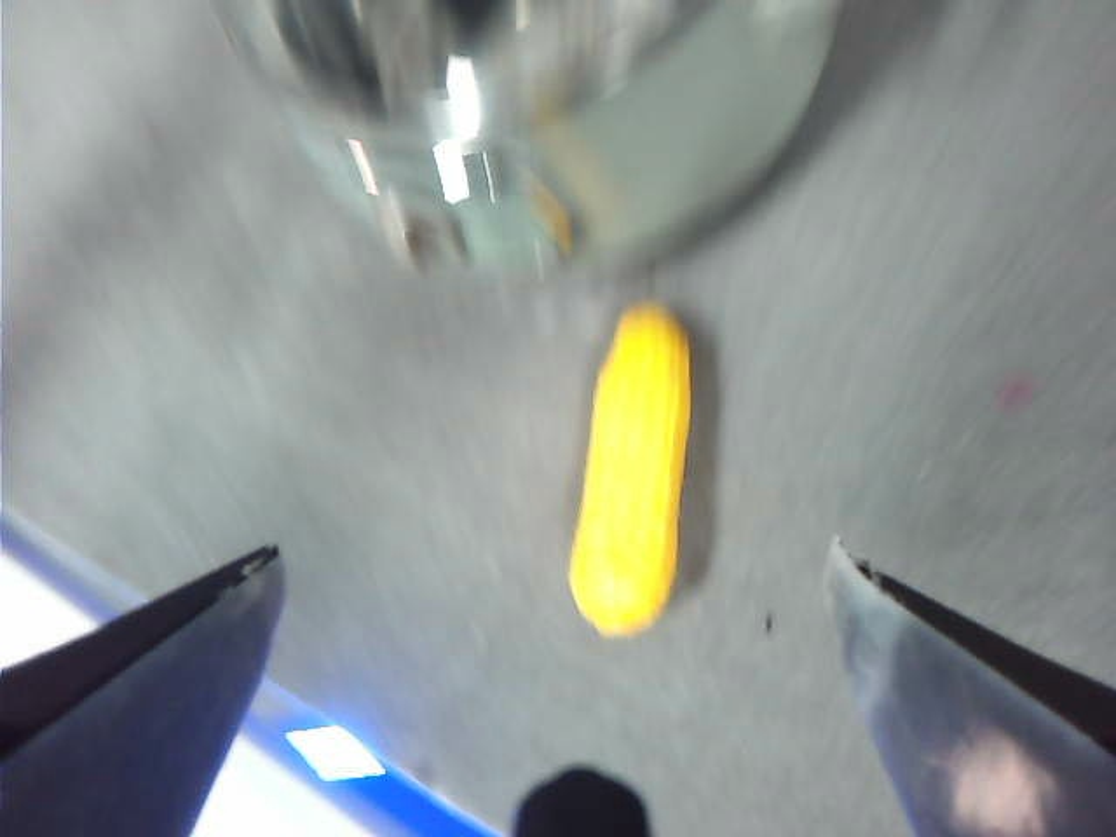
Operator: The corn width in centimeters?
Robot: 4.1
Operator: What is the longest measurement of the corn in centimeters?
Robot: 14.2
Operator: When you look at this picture and think about how far things are from the camera, which would you say is nearer, the corn or the pot?
Robot: pot
